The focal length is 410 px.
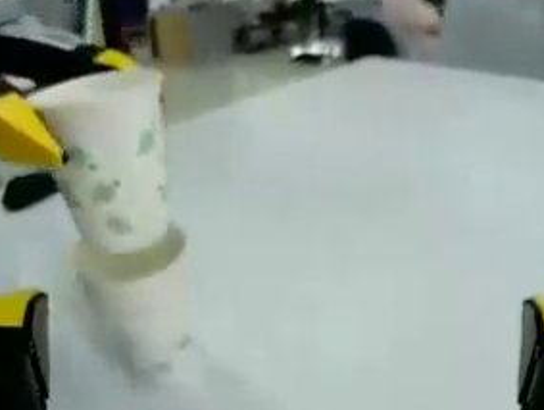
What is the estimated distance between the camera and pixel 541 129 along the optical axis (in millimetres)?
606

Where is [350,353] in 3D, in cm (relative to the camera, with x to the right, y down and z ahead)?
(5.7, 11.3, 28.8)

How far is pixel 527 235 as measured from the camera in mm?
374

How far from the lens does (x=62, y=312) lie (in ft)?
1.09

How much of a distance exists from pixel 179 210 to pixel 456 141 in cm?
43.6

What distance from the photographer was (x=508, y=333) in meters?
0.27

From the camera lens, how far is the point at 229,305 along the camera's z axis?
34.4 centimetres

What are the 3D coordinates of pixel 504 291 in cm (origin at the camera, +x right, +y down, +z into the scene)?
(20.1, 8.5, 31.4)

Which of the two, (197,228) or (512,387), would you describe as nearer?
(512,387)

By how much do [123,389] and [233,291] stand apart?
133 mm

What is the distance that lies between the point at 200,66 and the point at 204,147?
487.5 centimetres

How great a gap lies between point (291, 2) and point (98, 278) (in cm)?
581.1

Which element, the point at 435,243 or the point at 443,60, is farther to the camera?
the point at 443,60

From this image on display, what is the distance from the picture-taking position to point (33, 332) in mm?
87

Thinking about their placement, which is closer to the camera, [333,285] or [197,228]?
[333,285]

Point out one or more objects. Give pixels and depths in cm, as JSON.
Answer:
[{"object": "standing cup", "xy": [135, 307], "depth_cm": 21.9}, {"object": "table", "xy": [450, 212], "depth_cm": 43.3}]

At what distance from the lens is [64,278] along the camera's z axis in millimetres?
375

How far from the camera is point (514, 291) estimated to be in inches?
12.22
